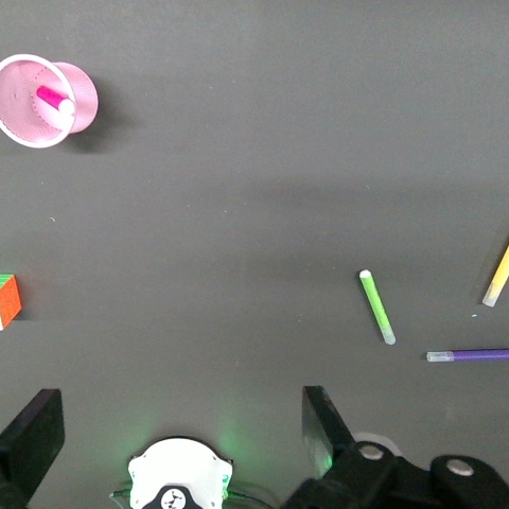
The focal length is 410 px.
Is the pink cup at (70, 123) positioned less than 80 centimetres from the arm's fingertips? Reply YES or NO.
YES

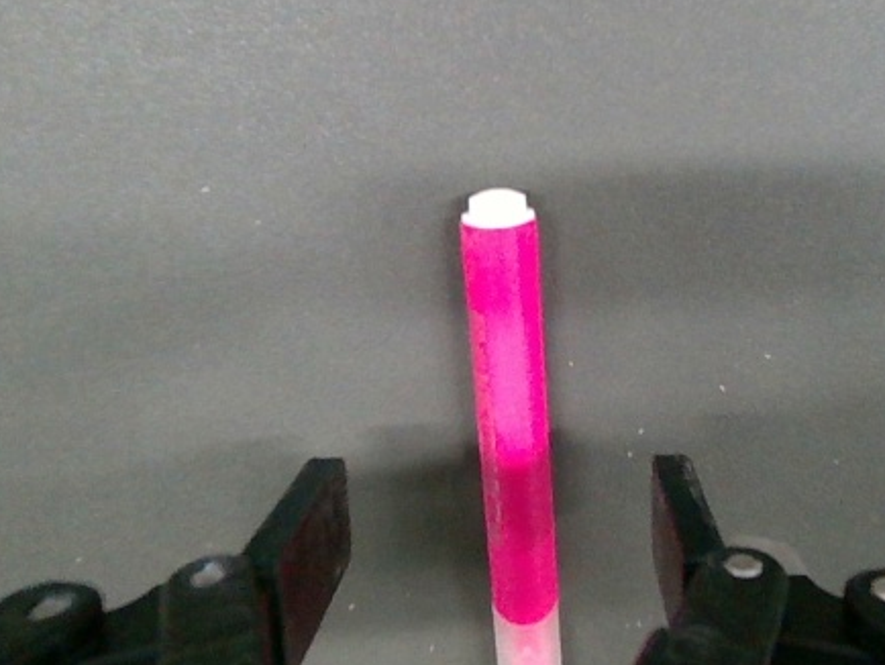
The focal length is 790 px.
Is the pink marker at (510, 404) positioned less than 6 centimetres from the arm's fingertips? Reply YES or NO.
YES

